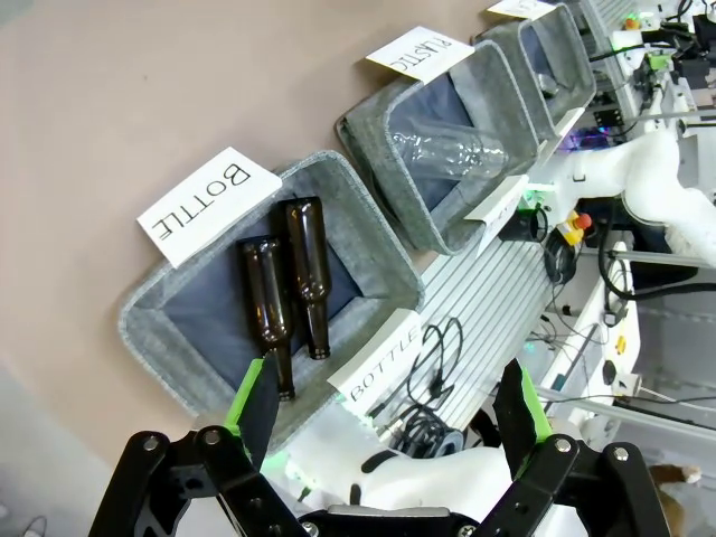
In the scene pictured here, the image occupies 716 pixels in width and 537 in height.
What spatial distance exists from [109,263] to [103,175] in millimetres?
92

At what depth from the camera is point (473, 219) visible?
0.54 m

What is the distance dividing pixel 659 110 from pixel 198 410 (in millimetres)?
1908

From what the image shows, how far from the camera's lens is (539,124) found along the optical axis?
580 millimetres

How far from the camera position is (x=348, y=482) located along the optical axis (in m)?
0.50

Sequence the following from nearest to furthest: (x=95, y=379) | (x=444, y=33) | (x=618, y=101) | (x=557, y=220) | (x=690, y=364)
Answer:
(x=95, y=379), (x=444, y=33), (x=557, y=220), (x=618, y=101), (x=690, y=364)

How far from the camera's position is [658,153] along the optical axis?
60.4cm

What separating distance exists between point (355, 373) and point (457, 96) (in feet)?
1.40

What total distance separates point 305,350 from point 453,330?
39.2 cm

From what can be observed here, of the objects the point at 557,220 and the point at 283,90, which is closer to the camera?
the point at 283,90

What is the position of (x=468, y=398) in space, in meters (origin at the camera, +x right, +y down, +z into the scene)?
(0.226, 0.243, 0.854)

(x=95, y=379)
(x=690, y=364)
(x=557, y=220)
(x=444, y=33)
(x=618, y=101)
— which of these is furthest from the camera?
(x=690, y=364)

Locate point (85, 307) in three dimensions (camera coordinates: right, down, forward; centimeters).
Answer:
(-29.0, 1.8, 34.9)

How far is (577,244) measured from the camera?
1.02 m

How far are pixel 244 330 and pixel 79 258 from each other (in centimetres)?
20.2

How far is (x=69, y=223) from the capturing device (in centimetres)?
32.9

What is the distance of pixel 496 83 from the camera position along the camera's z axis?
20.58 inches

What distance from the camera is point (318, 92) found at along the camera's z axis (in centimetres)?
45.2

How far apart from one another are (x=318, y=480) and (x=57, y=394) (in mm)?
375

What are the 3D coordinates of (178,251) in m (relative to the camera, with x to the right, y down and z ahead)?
(-0.162, -0.033, 0.323)

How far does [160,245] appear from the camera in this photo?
12.92 inches

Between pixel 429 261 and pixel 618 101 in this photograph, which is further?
pixel 618 101
